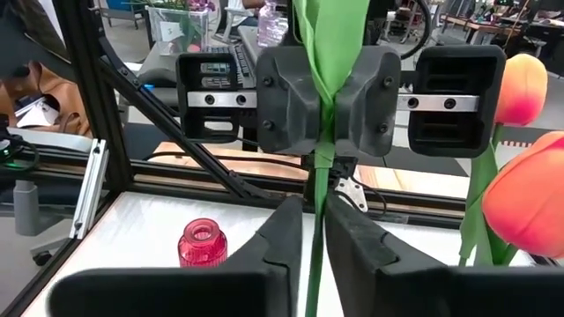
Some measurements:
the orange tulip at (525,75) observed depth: 17.1 centimeters
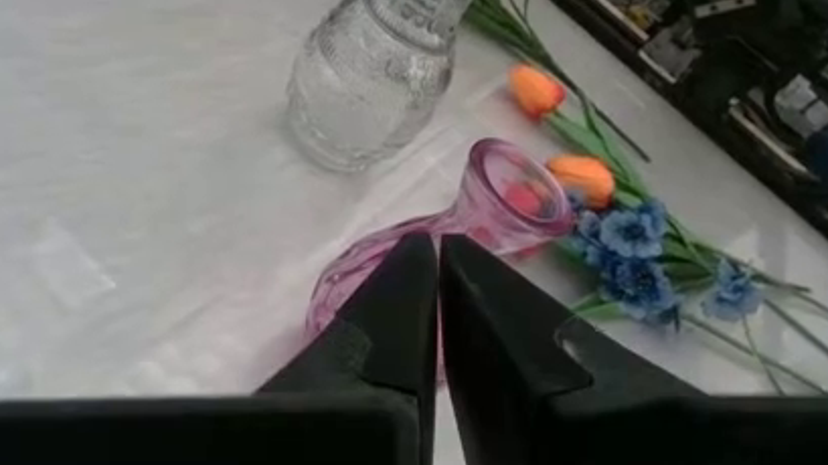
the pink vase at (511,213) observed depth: 18.5 centimeters
